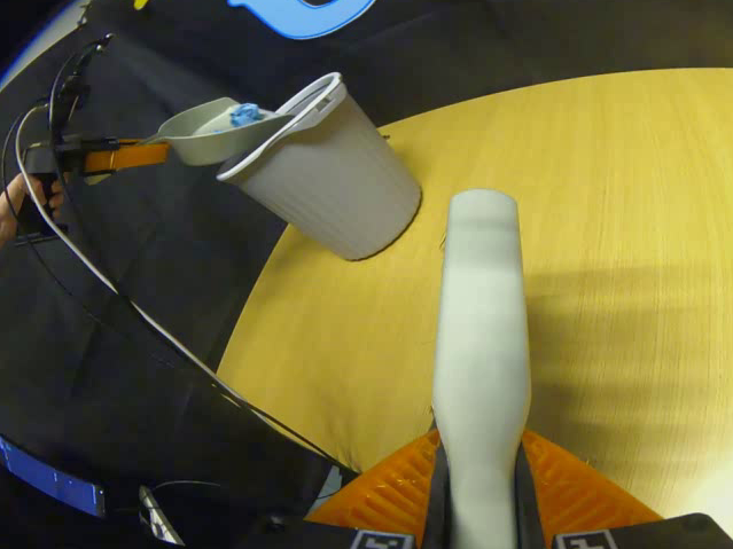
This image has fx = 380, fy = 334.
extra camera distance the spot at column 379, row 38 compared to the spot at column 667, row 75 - 244 mm.
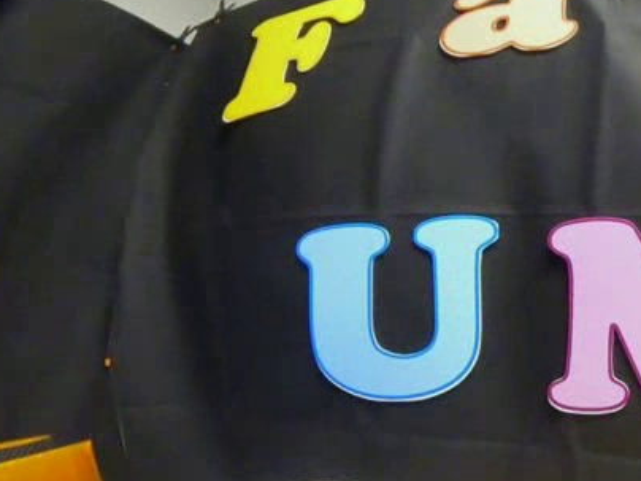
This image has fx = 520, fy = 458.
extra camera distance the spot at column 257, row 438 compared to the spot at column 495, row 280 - 192 mm.
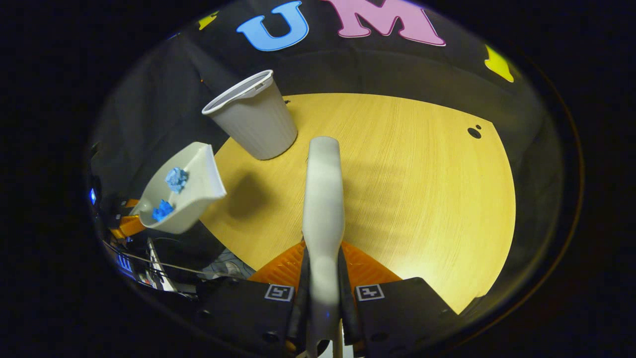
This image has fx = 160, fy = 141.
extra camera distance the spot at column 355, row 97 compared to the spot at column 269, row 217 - 115 mm.
